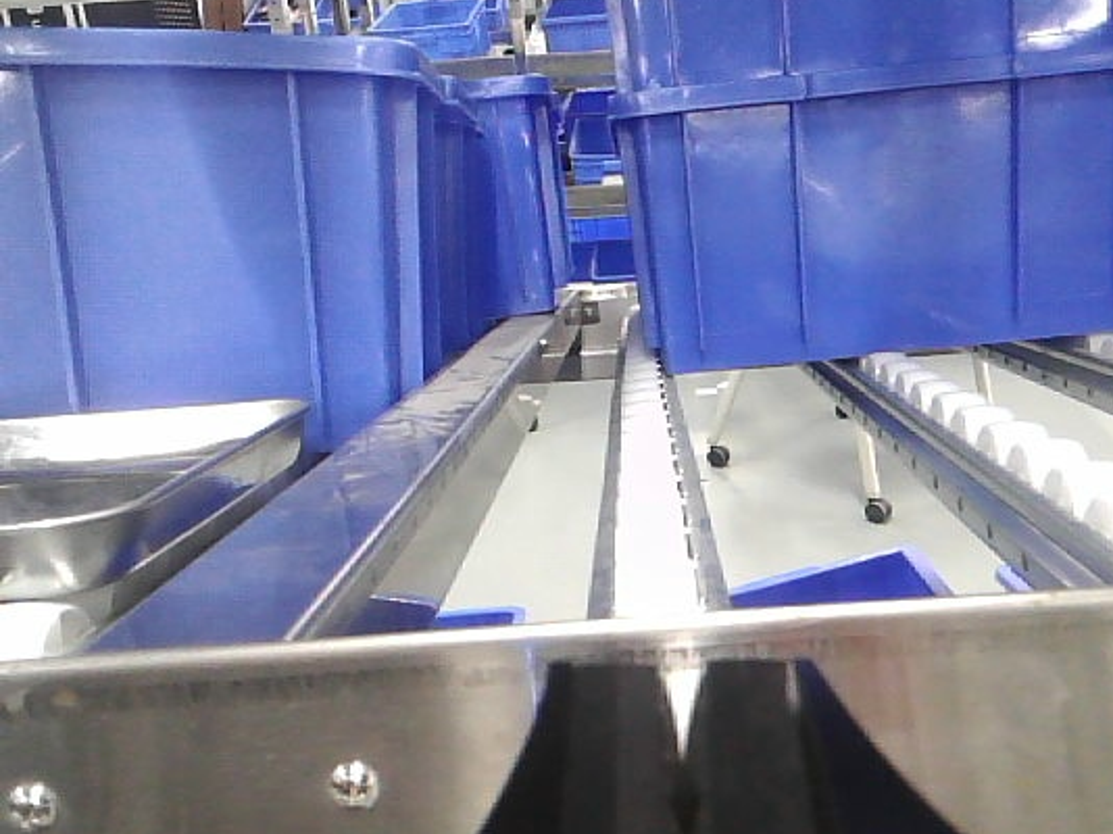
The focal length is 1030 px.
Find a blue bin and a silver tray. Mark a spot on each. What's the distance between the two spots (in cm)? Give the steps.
Blue bin: at (219, 240), depth ≈ 43.8 cm
Silver tray: at (205, 474), depth ≈ 37.6 cm
Offset across the image ≈ 10.0 cm
Depth offset = 43.8 - 37.6 = 6.2 cm
Distance = √(offset across the image² + depth offset²) = √(10.0² + 6.2²) = 11.8 cm
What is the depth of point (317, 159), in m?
0.433
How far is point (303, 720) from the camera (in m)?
0.193
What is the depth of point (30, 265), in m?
0.435
